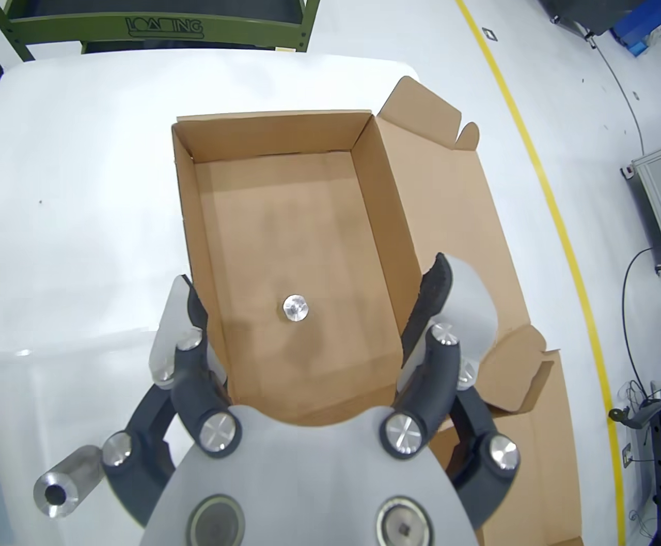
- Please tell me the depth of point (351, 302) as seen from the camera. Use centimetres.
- 30.2 cm
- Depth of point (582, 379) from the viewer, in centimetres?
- 122.8 cm
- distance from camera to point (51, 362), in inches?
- 8.8 in
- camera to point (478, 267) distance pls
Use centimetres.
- 34.1 cm
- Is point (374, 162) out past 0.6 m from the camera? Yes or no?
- no
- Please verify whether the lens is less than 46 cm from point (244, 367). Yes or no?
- yes
